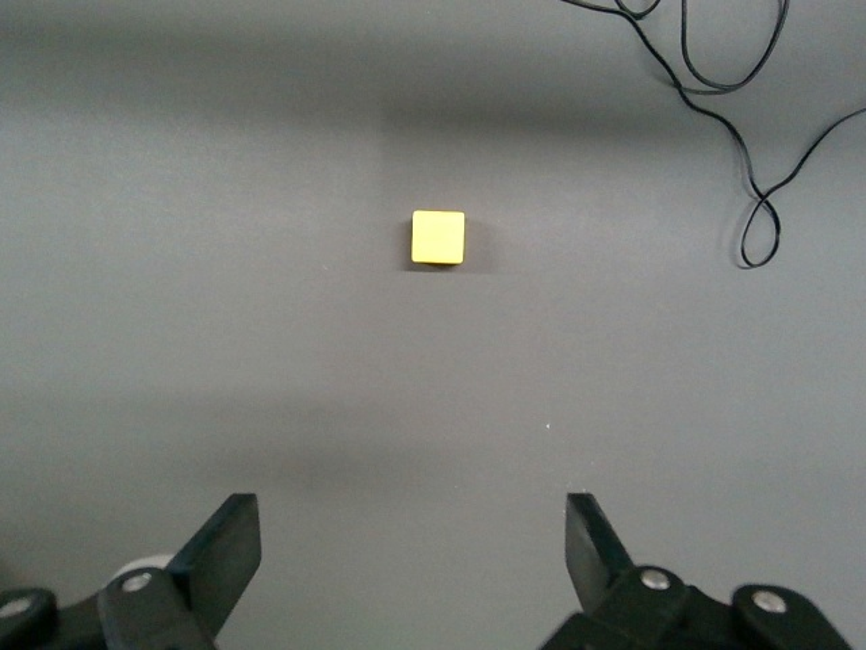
the yellow block - width: 5 centimetres
